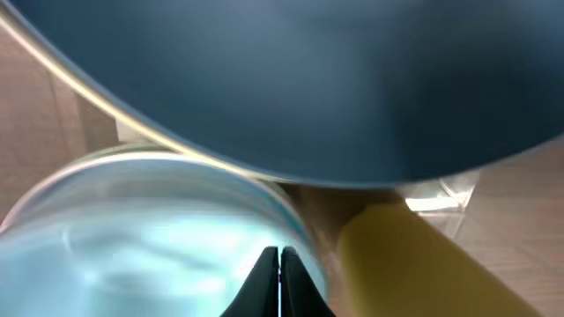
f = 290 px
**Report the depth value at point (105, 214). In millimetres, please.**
150 mm

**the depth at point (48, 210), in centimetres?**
14.5 cm

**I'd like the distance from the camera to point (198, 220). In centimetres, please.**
15.8 cm

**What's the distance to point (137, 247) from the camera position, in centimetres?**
16.2 cm

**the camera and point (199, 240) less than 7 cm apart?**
no

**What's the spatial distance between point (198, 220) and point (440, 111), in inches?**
5.0 in

